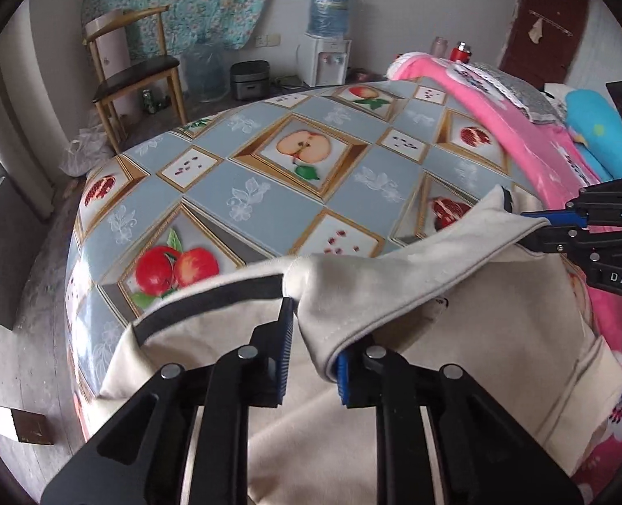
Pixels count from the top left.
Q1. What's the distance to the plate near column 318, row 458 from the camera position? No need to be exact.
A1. Not in frame.

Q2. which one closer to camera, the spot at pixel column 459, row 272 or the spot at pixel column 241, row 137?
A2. The spot at pixel column 459, row 272.

